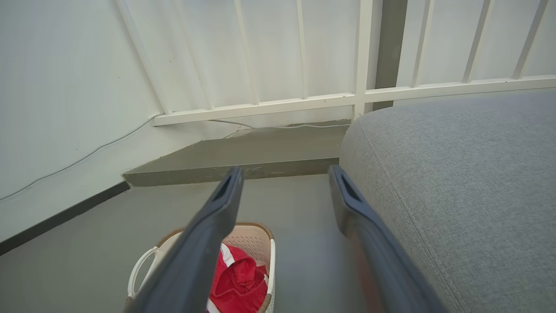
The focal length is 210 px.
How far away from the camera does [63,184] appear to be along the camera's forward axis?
766mm

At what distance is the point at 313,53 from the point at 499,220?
0.90 meters

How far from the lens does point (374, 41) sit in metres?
0.90

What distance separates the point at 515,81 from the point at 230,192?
1095 millimetres

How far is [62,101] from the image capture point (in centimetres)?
68.8

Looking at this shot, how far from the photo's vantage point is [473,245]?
0.20m

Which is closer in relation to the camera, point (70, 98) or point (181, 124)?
point (70, 98)

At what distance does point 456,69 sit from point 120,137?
1.32 meters

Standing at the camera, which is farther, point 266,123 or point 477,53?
point 266,123

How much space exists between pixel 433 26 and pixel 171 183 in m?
1.15

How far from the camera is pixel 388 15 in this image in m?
0.81

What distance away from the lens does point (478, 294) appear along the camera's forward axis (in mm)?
171

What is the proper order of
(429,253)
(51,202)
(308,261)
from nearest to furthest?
(429,253)
(308,261)
(51,202)

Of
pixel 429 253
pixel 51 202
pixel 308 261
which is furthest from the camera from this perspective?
pixel 51 202

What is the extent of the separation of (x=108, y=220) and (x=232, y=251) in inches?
24.27

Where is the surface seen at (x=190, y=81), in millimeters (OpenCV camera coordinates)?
(-390, -331, 937)

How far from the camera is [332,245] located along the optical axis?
22.34 inches

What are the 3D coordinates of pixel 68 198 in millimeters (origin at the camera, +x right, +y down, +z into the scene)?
(-815, 163, 792)

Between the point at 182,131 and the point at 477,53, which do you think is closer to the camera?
the point at 477,53

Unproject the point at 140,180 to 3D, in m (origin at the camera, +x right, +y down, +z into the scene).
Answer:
(-0.594, 0.104, 0.904)

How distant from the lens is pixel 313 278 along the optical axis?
1.657ft

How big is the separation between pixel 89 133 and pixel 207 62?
53.8 cm

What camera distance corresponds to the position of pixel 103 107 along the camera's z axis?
767 mm
